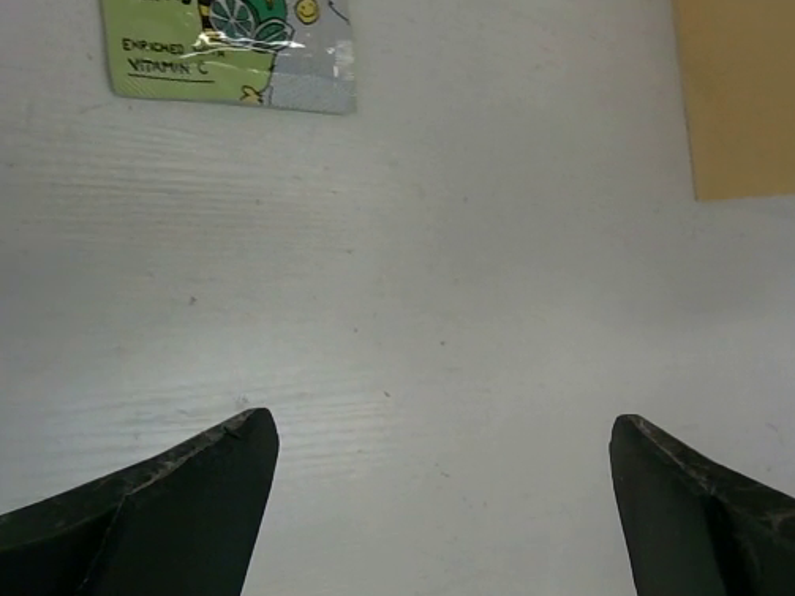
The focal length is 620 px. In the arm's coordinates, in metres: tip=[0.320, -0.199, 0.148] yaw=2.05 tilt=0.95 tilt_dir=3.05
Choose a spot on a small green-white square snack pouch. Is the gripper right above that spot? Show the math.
Small green-white square snack pouch: pixel (247, 38)
Where the gripper would land: (258, 364)
Error right in the picture ≈ -0.003 m
Error up in the picture ≈ 0.123 m
Picture right, in the arm's axes = (cos(yaw), sin(yaw)) = (cos(2.05), sin(2.05)) = (-0.461, 0.887)
Picture up, in the arm's axes = (-sin(yaw), cos(yaw)) = (-0.887, -0.461)
Move = error right × picture right + error up × picture up = -0.003 × (-0.461, 0.887) + 0.123 × (-0.887, -0.461) = (-0.108, -0.059) m
Target = tip + move = (0.320, -0.199) + (-0.108, -0.059) = (0.212, -0.258) m
Distance to move = √((-0.108)² + (-0.059)²) = 0.123 m
Lined up (within 0.02 m)? 0.123 ≥ 0.02, so no
